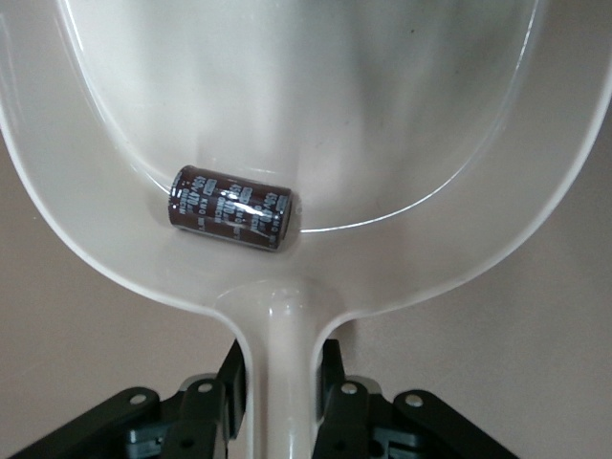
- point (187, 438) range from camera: 87 mm
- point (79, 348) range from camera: 230 mm
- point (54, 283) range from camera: 217 mm
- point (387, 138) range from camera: 174 mm
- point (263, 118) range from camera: 178 mm
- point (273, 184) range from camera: 186 mm
